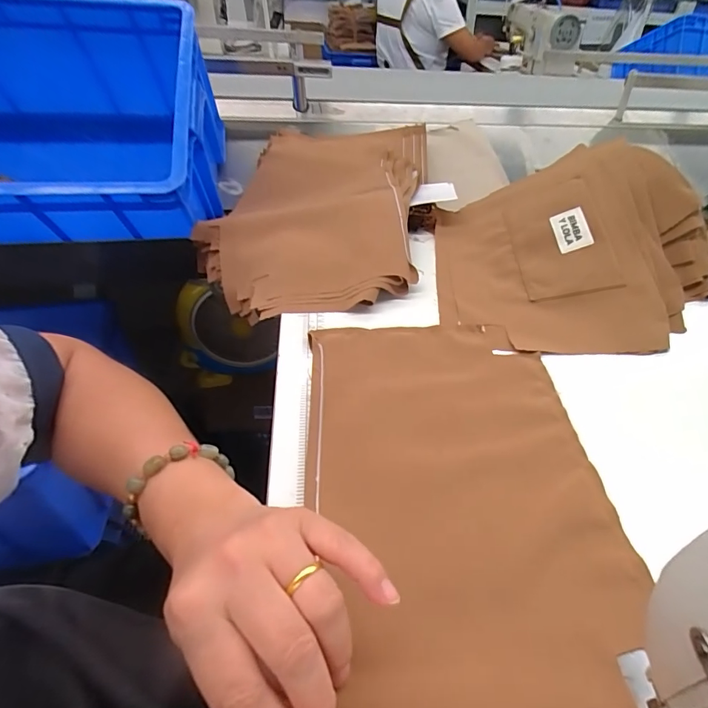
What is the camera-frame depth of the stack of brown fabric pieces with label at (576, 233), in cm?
54.3
